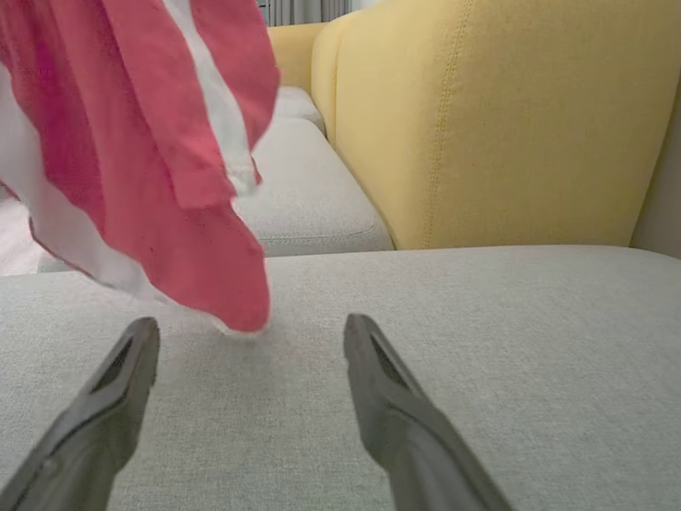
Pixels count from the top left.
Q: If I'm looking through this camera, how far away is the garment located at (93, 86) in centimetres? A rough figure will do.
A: approximately 22 centimeters
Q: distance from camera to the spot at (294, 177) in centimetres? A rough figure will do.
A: approximately 85 centimeters
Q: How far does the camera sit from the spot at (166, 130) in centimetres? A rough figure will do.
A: approximately 22 centimeters
